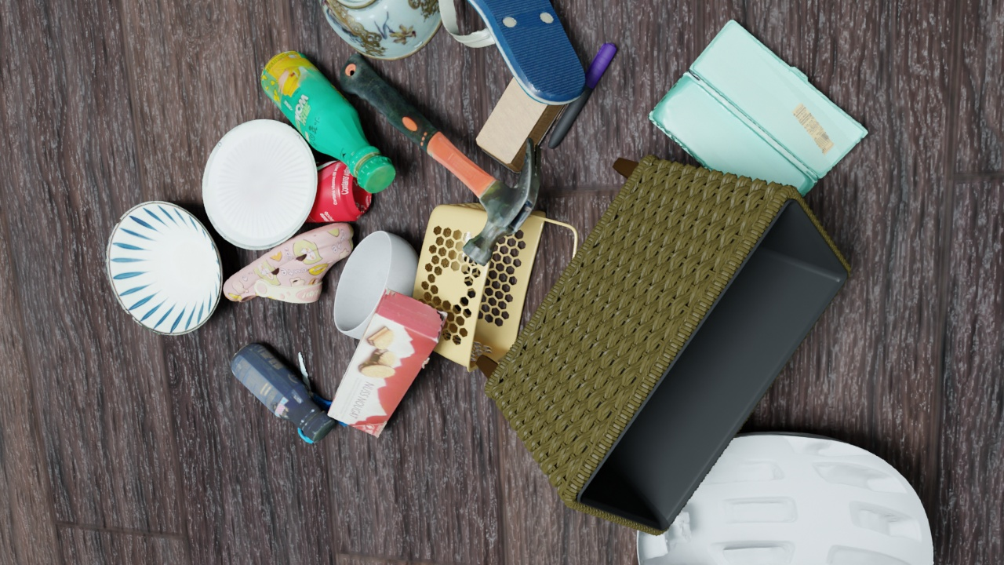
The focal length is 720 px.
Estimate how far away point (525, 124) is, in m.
0.791
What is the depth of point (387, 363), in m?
0.823
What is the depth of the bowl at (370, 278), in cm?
87.8
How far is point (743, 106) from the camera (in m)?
0.757
